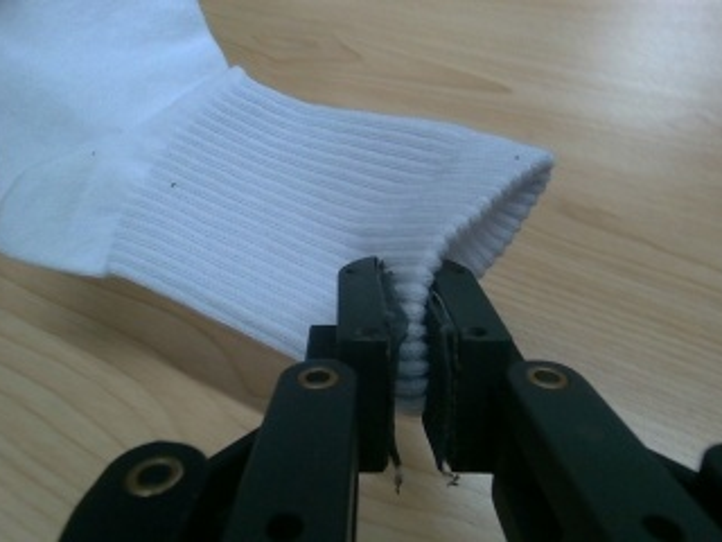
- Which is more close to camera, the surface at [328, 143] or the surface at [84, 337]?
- Closer: the surface at [328, 143]
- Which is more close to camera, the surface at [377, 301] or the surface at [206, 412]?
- Closer: the surface at [377, 301]
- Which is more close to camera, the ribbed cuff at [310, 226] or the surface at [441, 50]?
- Closer: the ribbed cuff at [310, 226]
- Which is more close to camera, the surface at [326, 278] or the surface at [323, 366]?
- Closer: the surface at [323, 366]
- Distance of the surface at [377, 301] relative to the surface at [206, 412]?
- Just about 10.3cm.
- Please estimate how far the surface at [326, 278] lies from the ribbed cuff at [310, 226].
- Roughly 1.5cm.
